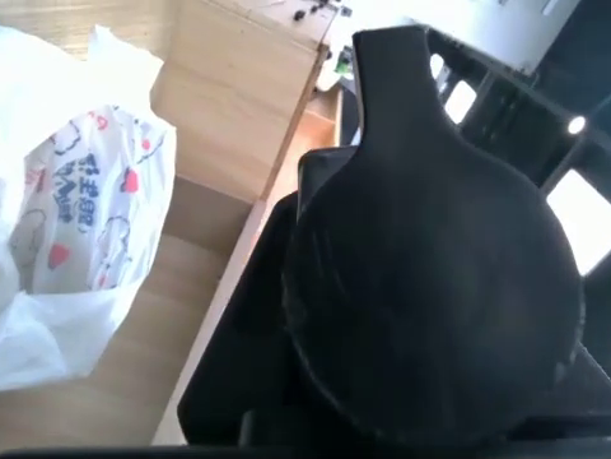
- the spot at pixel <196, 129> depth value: 80.4 cm
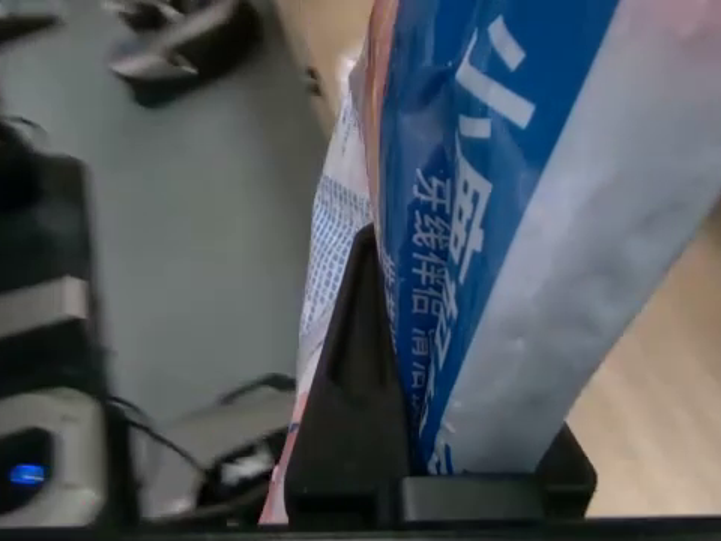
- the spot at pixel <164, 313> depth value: 137.3 cm
